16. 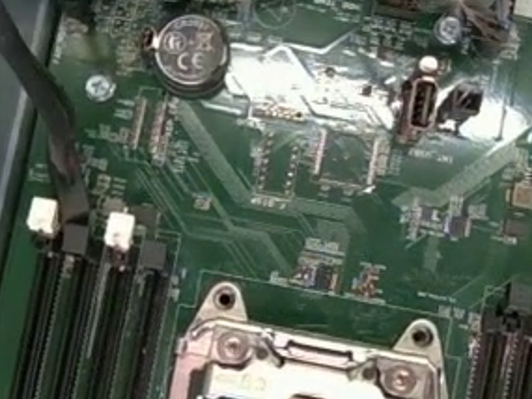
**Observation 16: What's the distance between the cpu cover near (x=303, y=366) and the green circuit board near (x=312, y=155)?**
59 millimeters.

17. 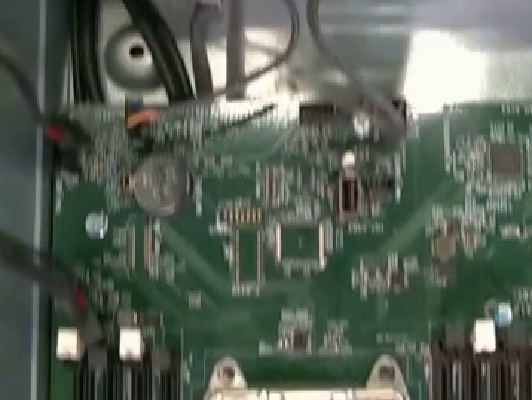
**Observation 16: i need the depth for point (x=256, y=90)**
214 millimeters.

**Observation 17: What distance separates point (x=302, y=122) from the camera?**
213 millimeters.

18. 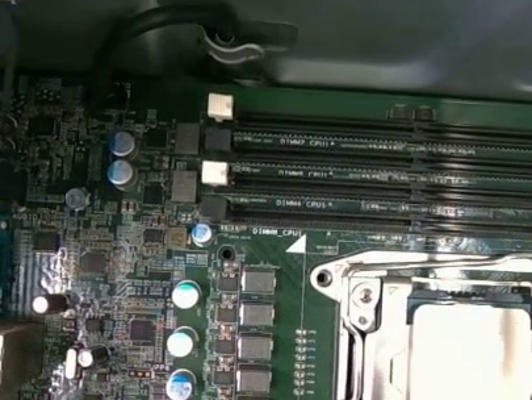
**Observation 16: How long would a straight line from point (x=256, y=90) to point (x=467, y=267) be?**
78 millimeters.

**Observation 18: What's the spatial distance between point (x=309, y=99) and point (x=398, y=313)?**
76 millimeters.

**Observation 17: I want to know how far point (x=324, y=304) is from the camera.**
204 millimeters.

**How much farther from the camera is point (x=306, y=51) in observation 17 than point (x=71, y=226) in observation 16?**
43 millimeters.

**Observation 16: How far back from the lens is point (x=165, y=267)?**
188 millimeters.

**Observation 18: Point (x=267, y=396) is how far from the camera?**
162 millimeters.

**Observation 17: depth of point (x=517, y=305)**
201 millimeters.

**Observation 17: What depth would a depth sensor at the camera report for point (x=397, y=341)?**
201 millimeters.

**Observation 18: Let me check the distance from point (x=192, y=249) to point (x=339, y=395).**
67 millimeters.

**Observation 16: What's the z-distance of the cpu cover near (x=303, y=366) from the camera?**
196 millimeters.

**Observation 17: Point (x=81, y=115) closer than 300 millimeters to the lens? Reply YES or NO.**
YES.

